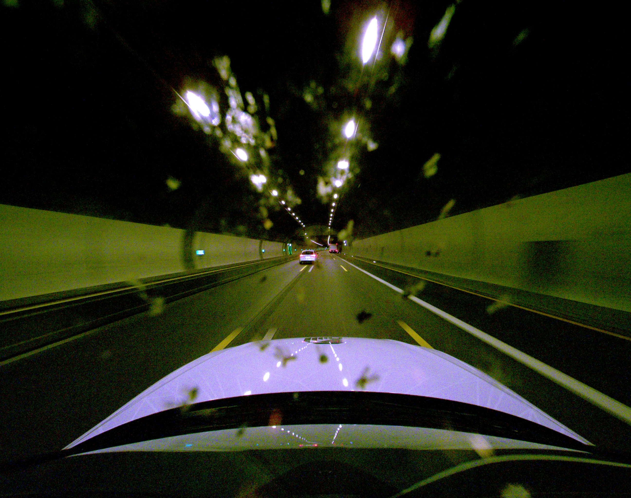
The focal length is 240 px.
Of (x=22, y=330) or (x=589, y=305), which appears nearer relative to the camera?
(x=22, y=330)

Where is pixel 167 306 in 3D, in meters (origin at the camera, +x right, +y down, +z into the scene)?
(-4.12, 1.57, 6.36)

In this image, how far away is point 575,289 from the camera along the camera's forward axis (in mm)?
6104

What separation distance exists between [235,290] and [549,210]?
34.1ft

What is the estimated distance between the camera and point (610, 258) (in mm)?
5515

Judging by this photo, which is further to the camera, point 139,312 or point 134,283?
point 134,283

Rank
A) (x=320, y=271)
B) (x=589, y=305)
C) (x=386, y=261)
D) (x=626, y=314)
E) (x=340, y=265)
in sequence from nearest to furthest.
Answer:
(x=626, y=314) < (x=589, y=305) < (x=320, y=271) < (x=340, y=265) < (x=386, y=261)

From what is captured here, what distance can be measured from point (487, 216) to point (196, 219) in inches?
706

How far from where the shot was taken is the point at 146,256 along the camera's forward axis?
13.4m

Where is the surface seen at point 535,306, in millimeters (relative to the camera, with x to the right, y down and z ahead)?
(5256, 1417, 5753)

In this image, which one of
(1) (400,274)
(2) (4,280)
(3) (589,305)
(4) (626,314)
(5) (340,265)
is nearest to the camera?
(4) (626,314)

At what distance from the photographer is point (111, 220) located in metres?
11.0

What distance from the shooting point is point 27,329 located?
12.0ft

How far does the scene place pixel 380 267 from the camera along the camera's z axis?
18715 mm

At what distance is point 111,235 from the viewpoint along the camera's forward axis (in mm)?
11161

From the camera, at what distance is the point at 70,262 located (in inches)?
369

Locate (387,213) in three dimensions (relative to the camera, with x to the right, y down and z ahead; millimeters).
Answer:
(5985, -3040, 21023)

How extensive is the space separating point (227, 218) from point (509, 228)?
20752 millimetres

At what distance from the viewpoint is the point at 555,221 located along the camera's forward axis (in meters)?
6.83

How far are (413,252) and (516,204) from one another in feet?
32.2

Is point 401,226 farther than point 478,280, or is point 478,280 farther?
point 401,226

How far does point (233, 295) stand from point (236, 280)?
13.4 feet

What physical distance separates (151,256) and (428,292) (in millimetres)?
14795
